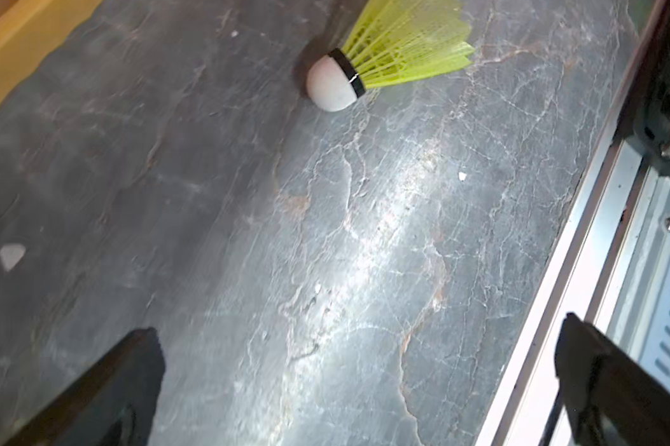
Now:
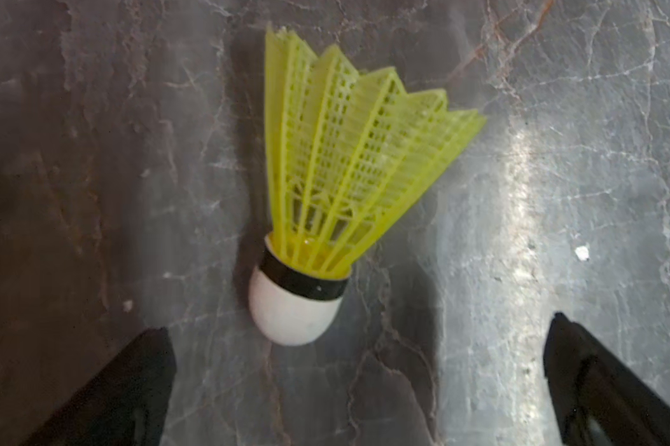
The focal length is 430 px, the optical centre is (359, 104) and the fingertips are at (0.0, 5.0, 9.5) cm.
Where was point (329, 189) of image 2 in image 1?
[396, 36]
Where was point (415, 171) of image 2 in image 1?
[435, 57]
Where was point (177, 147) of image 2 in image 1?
out of view
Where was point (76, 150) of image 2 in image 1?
out of view
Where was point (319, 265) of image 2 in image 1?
[363, 72]
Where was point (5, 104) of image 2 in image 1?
out of view
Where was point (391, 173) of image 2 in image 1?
[427, 49]
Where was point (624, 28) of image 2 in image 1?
[537, 93]
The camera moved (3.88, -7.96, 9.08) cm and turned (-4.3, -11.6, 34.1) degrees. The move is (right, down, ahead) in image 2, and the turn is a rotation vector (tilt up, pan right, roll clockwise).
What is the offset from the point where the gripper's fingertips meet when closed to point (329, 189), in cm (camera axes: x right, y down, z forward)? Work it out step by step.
Same point in image 1: (396, 36)
Lens distortion: small
Corrected for the turn = (396, 36) rotated by (4.3, 11.6, -34.1) degrees = (426, -34)
Shift in y = -34 − 189 = -223 px
Pixels from centre = -34 − 104 = -138 px
Depth = (focal length × move down − pixels from centre × move ahead) ÷ shift = (430 × (-7.96) − (-138) × 9.08) ÷ (-223) = (-3422.8 − (-1253.04)) ÷ (-223) = -2169.76 ÷ (-223) = 9.7 cm
Right of the camera = (x − centre x) × depth ÷ focal length = (329 − 359) × 9.7 ÷ 430 = -0.7 cm
Down from the camera = (y − centre y) × depth ÷ focal length = (189 − 104) × 9.7 ÷ 430 = 1.9 cm
Offset = (right, down, depth) − fingertips = (-0.7, 1.9, 9.7) − (0.0, 5.0, 9.5) = (-0.7, -3.1, 0.2) cm
Would closing now pinch that exact spot? no
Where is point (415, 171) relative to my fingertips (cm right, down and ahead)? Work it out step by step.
Same point in image 1: (435, 57)
Lens distortion: small
Corrected for the turn = (435, 57) rotated by (4.3, 11.6, -34.1) degrees = (473, -41)
Shift in y = -41 − 171 = -212 px
Pixels from centre = -41 − 104 = -145 px
Depth = (focal length × move down − pixels from centre × move ahead) ÷ shift = (430 × (-7.96) − (-145) × 9.08) ÷ (-212) = (-3422.8 − (-1316.6)) ÷ (-212) = -2106.2 ÷ (-212) = 9.9 cm
Right of the camera = (x − centre x) × depth ÷ focal length = (415 − 359) × 9.9 ÷ 430 = 1.3 cm
Down from the camera = (y − centre y) × depth ÷ focal length = (171 − 104) × 9.9 ÷ 430 = 1.5 cm
Offset = (right, down, depth) − fingertips = (1.3, 1.5, 9.9) − (0.0, 5.0, 9.5) = (1.3, -3.5, 0.4) cm
Would closing now pinch that exact spot? no
